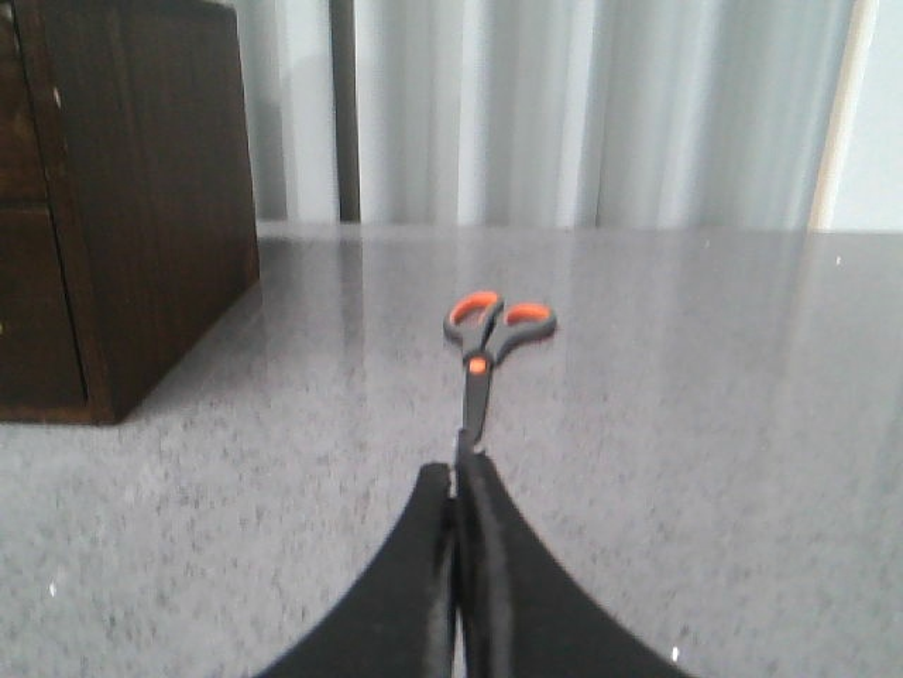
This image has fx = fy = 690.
how much further does the gripper need to advance to be level with the scissors @ [487, 331]
Use a full sentence.

Along the gripper's pointing direction, the scissors @ [487, 331] lies ahead of the fingertips by 14 inches.

how much further does the gripper need to advance to be level with the drawer @ [38, 359]
Use a full sentence.

Along the gripper's pointing direction, the drawer @ [38, 359] lies ahead of the fingertips by 8 inches.

On which side, left or right, of the fingers is the scissors @ [487, 331]? Use a full sentence.

Aligning the TCP with the scissors @ [487, 331] requires a shift to the right.

Checking alignment with the drawer @ [38, 359]: does the arm go left or right? Use a full sentence.

For alignment with the drawer @ [38, 359], the direction of travel is left.

